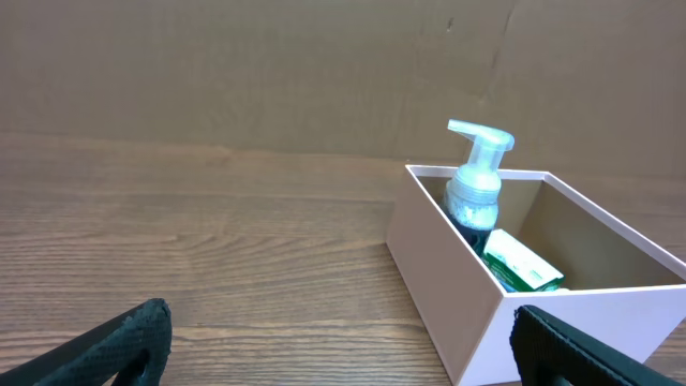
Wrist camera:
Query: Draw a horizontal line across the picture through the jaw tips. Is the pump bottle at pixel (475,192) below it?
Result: no
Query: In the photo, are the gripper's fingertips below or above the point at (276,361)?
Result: above
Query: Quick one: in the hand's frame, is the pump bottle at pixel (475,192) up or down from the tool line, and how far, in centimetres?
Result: down 5.8 cm
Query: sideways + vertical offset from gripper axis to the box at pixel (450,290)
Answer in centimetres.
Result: right 8.3 cm, then down 11.5 cm
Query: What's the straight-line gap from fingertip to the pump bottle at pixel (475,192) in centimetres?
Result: approximately 23.5 cm
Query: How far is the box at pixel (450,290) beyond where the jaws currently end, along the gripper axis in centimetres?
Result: approximately 14.0 cm
